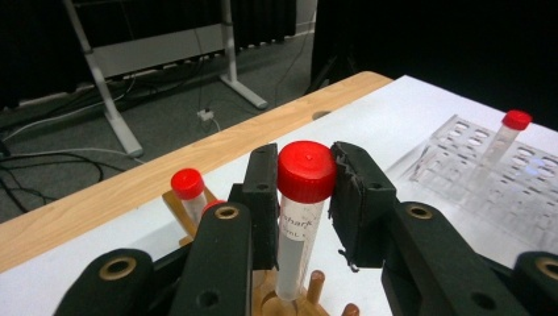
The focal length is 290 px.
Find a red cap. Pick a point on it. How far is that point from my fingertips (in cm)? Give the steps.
Where the fingertips would meet: pixel (303, 177), depth ≈ 11.4 cm
Red cap: pixel (307, 169), depth ≈ 8.8 cm
Ahead = object depth − fingertip depth = 8.8 − 11.4 = -2.6 cm
Right of the fingertips ≈ -0.1 cm
Down from the fingertips ≈ -0.4 cm
Distance = √(ahead² + right² + down²) = √((-2.6)² + (-0.1)² + (-0.4)²) = 2.6 cm
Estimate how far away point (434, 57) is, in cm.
108.9
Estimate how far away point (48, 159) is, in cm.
133.5
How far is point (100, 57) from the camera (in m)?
1.407
